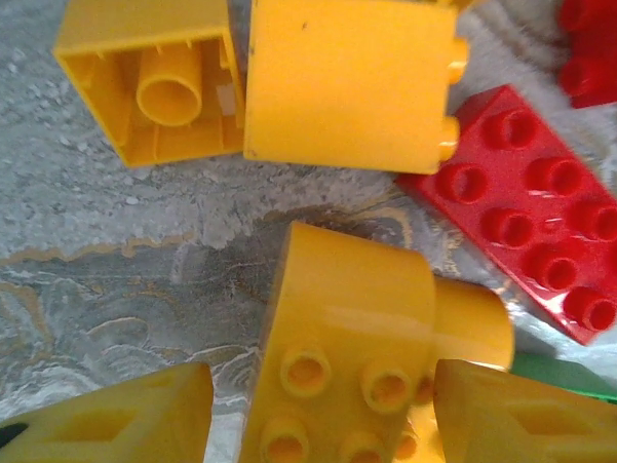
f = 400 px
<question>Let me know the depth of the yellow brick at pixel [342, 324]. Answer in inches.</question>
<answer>3.0</answer>
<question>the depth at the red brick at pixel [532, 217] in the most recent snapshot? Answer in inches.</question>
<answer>3.6</answer>
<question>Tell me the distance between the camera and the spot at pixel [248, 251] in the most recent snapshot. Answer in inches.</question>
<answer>4.4</answer>
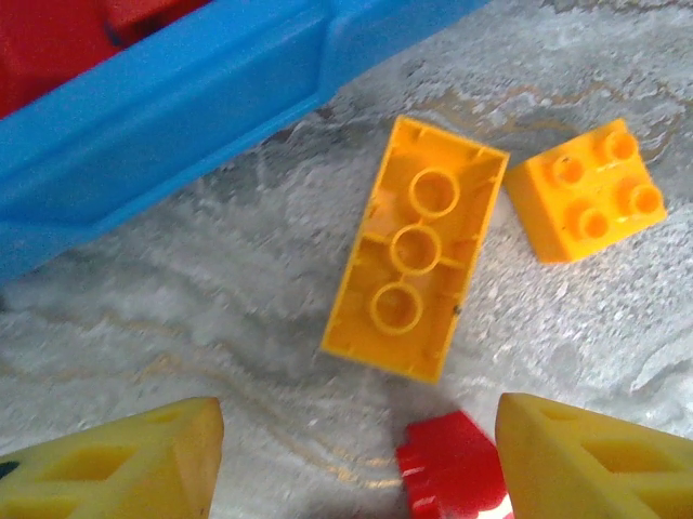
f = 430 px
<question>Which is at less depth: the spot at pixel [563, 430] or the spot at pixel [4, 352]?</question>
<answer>spot at pixel [563, 430]</answer>
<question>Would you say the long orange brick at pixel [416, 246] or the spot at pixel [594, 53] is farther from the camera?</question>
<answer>spot at pixel [594, 53]</answer>
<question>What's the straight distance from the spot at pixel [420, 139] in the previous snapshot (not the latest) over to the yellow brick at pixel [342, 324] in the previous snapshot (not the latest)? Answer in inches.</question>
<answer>1.5</answer>
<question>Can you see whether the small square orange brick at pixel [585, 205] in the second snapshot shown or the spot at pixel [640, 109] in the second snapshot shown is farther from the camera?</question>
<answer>spot at pixel [640, 109] in the second snapshot shown</answer>
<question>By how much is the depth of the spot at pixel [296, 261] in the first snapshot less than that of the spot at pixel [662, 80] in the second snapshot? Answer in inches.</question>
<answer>2.3</answer>
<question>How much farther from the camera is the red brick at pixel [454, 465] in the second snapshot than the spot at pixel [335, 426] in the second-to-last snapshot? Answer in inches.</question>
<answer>1.0</answer>
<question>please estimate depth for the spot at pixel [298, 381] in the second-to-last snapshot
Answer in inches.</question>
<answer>3.0</answer>
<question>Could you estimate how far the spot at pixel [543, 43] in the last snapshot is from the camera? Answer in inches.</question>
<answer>5.4</answer>
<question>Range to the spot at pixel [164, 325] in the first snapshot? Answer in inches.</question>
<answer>4.5</answer>
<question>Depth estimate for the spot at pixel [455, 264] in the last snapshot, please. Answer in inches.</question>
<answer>4.4</answer>
